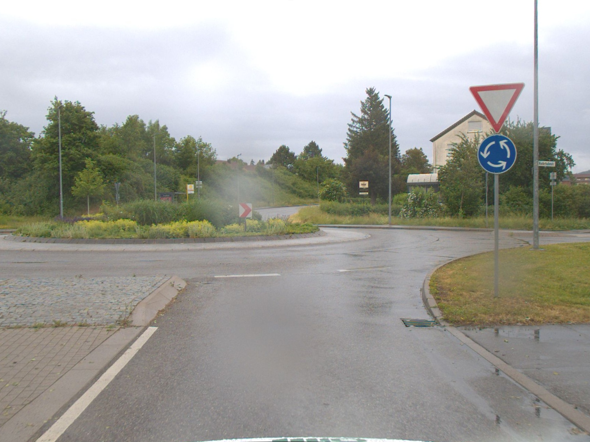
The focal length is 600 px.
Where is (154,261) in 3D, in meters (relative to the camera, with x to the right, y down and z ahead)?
(-3.66, 1.01, 15.51)

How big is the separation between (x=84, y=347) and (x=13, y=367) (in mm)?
907

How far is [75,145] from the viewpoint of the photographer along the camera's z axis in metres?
56.0

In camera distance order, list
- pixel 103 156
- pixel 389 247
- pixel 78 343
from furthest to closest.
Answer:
pixel 103 156 > pixel 389 247 > pixel 78 343

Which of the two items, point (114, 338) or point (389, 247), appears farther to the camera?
point (389, 247)

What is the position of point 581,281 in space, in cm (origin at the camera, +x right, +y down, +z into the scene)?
(527, 107, 1103)

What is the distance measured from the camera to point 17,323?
7.74 m

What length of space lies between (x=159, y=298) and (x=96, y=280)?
2.39 metres

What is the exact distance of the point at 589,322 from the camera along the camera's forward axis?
8.13 metres

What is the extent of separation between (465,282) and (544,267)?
121 inches

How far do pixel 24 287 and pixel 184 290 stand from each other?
271 centimetres

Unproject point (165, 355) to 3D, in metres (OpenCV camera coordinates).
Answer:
(-1.39, 1.37, 6.37)

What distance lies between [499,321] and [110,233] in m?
16.5

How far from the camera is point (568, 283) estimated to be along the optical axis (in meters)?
10.8

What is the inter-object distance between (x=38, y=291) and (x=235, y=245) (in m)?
10.1

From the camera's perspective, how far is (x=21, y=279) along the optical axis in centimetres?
1142

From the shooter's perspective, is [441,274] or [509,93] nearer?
[509,93]

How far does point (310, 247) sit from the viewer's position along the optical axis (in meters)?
19.2

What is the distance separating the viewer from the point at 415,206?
41.8 meters

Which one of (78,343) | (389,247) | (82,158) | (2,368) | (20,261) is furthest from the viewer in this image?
(82,158)

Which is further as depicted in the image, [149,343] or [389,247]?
[389,247]

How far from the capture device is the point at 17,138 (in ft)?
212

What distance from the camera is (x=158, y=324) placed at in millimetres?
7894
